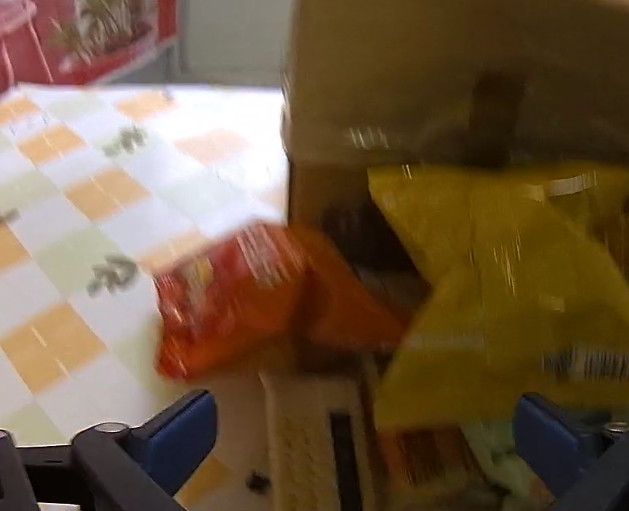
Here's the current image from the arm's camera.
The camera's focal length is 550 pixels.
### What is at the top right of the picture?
A brown cardboard box.

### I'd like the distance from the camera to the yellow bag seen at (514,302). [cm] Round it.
19cm

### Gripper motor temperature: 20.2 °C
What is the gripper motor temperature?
20.2 °C

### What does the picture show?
A gripper reaches towards snack packets and other packages beside a cardboard box on a table with a checked cloth.

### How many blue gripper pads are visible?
There are two blue gripper pads.

